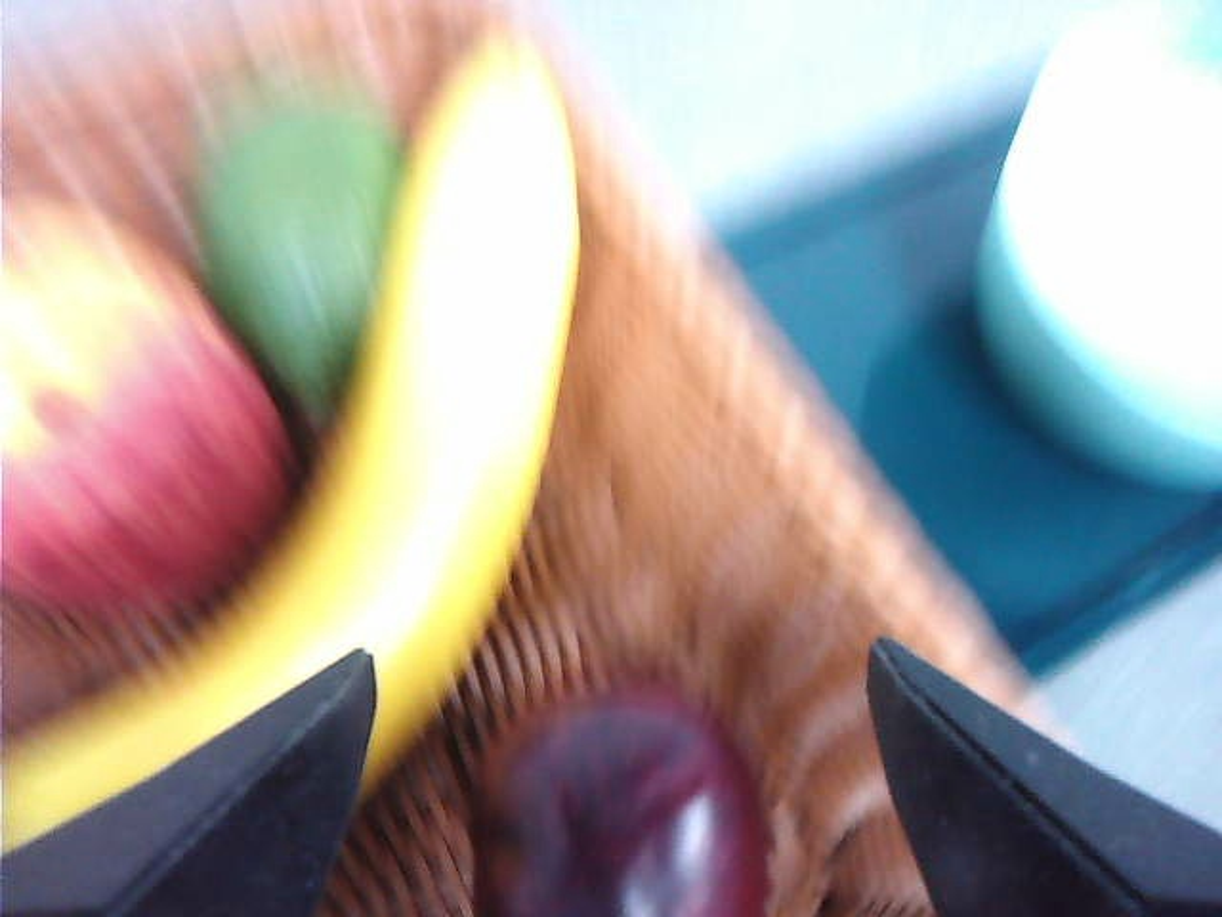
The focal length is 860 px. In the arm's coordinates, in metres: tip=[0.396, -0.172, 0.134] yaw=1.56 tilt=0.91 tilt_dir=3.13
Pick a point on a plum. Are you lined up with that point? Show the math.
Plum: pixel (617, 807)
Where the gripper would land, going straight down: (630, 730)
Gap right in the image ≈ -0.002 m
Gap up in the image ≈ -0.012 m
Image right, in the arm's axes = (cos(yaw), sin(yaw)) = (cos(1.56), sin(1.56)) = (0.011, 1.000)
Image up, in the arm's axes = (-sin(yaw), cos(yaw)) = (-1.000, 0.011)
Move = gap right × image right + gap up × image up = -0.002 × (0.011, 1.000) + (-0.012) × (-1.000, 0.011) = (0.012, -0.002) m
New position = tip + move = (0.396, -0.172) + (0.012, -0.002) = (0.408, -0.174) m
Length of the move = √(0.012² + (-0.002)²) = 0.012 m
Lined up (within 0.02 m)? 0.012 < 0.02, so yes
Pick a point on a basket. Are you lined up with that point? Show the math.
Basket: pixel (718, 545)
Where the gripper would land, going straight down: (630, 730)
Gap right in the image ≈ 0.021 m
Gap up in the image ≈ 0.051 m
Image right, in the arm's axes = (cos(yaw), sin(yaw)) = (cos(1.56), sin(1.56)) = (0.011, 1.000)
Image up, in the arm's axes = (-sin(yaw), cos(yaw)) = (-1.000, 0.011)
Move = gap right × image right + gap up × image up = 0.021 × (0.011, 1.000) + 0.051 × (-1.000, 0.011) = (-0.051, 0.022) m
New position = tip + move = (0.396, -0.172) + (-0.051, 0.022) = (0.345, -0.150) m
Length of the move = √((-0.051)² + 0.022²) = 0.056 m
Lined up (within 0.02 m)? 0.056 ≥ 0.02, so no
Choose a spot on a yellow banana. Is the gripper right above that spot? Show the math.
Yellow banana: pixel (392, 558)
Where the gripper would land, going straight down: (630, 730)
Gap right in the image ≈ -0.048 m
Gap up in the image ≈ 0.036 m
Image right, in the arm's axes = (cos(yaw), sin(yaw)) = (cos(1.56), sin(1.56)) = (0.011, 1.000)
Image up, in the arm's axes = (-sin(yaw), cos(yaw)) = (-1.000, 0.011)
Move = gap right × image right + gap up × image up = -0.048 × (0.011, 1.000) + 0.036 × (-1.000, 0.011) = (-0.037, -0.048) m
New position = tip + move = (0.396, -0.172) + (-0.037, -0.048) = (0.359, -0.220) m
Length of the move = √((-0.037)² + (-0.048)²) = 0.061 m
Lined up (within 0.02 m)? 0.061 ≥ 0.02, so no
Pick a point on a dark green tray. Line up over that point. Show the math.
Dark green tray: pixel (863, 272)
Where the gripper would land, going straight down: (630, 730)
Gap right in the image ≈ 0.075 m
Gap up in the image ≈ 0.156 m
Image right, in the arm's axes = (cos(yaw), sin(yaw)) = (cos(1.56), sin(1.56)) = (0.011, 1.000)
Image up, in the arm's axes = (-sin(yaw), cos(yaw)) = (-1.000, 0.011)
Move = gap right × image right + gap up × image up = 0.075 × (0.011, 1.000) + 0.156 × (-1.000, 0.011) = (-0.155, 0.077) m
New position = tip + move = (0.396, -0.172) + (-0.155, 0.077) = (0.241, -0.095) m
Length of the move = √((-0.155)² + 0.077²) = 0.173 m
Lined up to begin with (within 0.02 m)? 0.173 ≥ 0.02, so no
